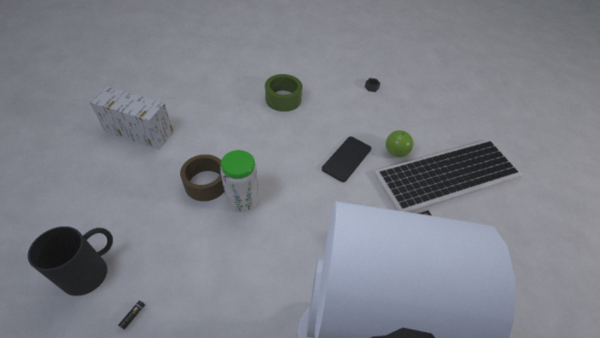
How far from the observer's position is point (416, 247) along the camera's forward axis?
22.3cm

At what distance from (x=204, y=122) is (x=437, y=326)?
0.851 m

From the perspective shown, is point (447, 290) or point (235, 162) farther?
point (235, 162)

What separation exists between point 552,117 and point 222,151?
0.960 m

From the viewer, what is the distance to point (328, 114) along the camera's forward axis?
3.312ft

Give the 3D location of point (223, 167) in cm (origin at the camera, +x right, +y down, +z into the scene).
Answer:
(-14.7, -0.2, 70.4)

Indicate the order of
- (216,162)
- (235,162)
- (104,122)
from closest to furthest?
(235,162)
(216,162)
(104,122)

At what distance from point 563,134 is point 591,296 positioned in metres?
0.494

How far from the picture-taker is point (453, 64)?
1200mm

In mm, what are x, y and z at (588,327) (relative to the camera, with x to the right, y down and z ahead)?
(554, 305, 668)

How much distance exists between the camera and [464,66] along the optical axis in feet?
3.920

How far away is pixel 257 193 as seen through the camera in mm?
781

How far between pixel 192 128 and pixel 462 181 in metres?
0.687

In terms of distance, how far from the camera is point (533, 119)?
1.045 meters

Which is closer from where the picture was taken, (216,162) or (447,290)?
(447,290)

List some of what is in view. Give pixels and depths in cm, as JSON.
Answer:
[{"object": "phone", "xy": [346, 159], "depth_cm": 89.6}, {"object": "battery", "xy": [131, 315], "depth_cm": 63.3}, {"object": "mug", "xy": [64, 249], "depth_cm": 66.6}]

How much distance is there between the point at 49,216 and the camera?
76.4cm

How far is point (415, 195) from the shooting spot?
826mm
